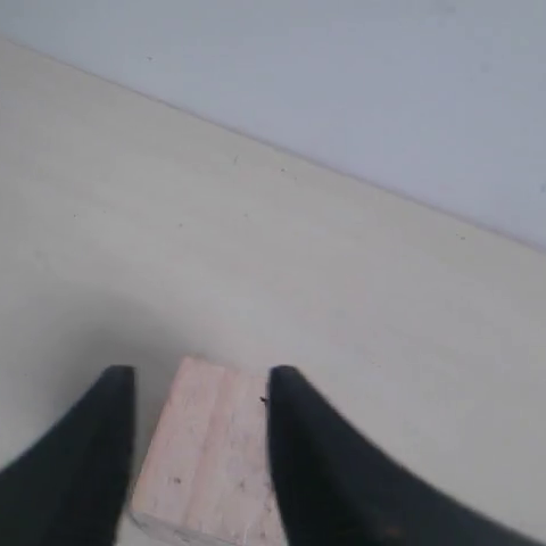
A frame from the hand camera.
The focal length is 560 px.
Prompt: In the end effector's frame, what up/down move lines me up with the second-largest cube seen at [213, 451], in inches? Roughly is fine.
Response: You'd move 3 in down.

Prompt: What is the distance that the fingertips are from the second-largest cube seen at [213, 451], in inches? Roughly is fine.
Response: About 4 in straight-line.

